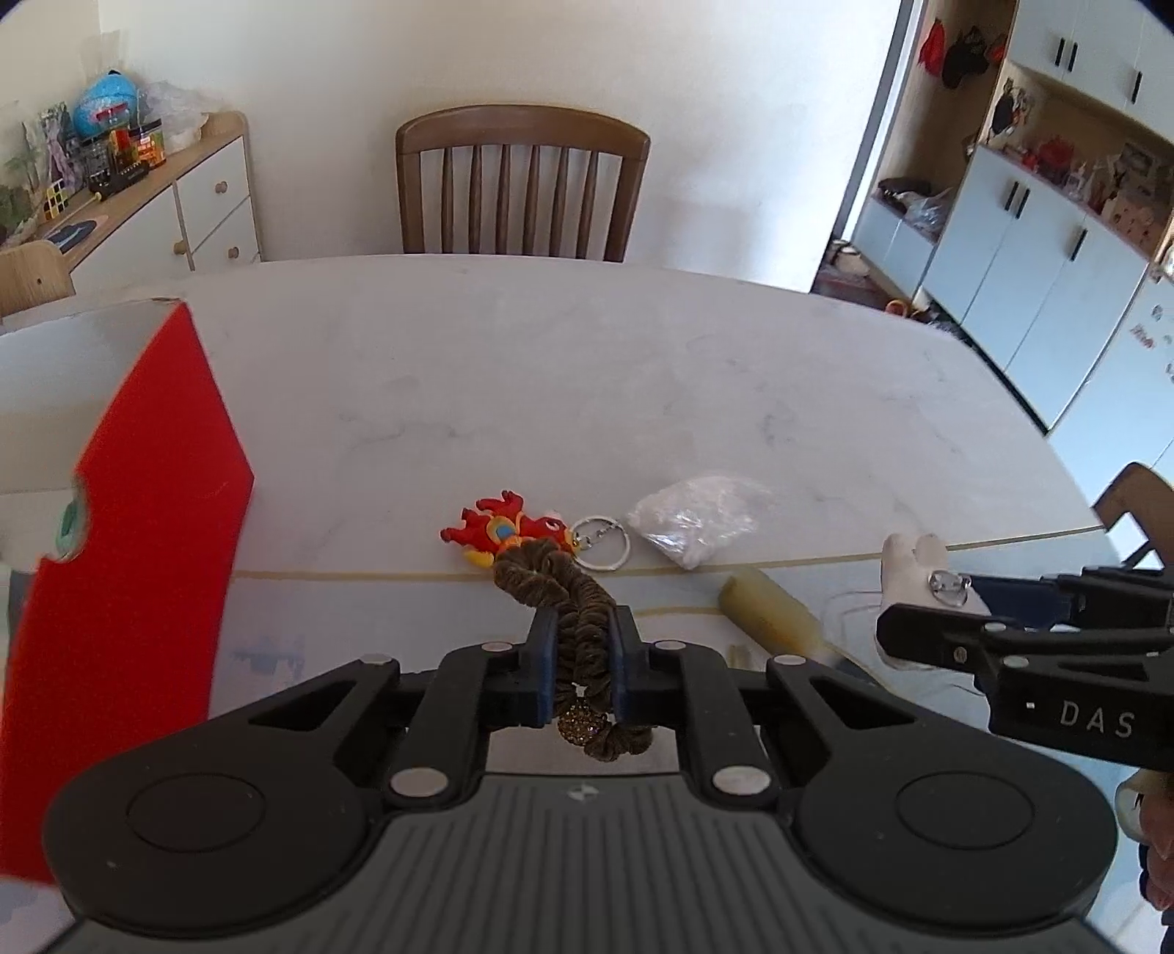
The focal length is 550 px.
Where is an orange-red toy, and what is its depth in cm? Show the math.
Position in the image: (499, 528)
Endpoints: (441, 538), (558, 518)
Span in pixels = sqrt((558 - 441)^2 + (538 - 518)^2) = 119 px
Actual span: about 5.2 cm
Distance = focal length * actual span / span in pixels = 550 * 5.2 / 119 = 24.0 cm
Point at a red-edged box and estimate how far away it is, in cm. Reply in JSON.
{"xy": [116, 425], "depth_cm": 12.5}
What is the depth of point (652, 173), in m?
0.984
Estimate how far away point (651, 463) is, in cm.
29.1
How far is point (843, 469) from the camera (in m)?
0.310
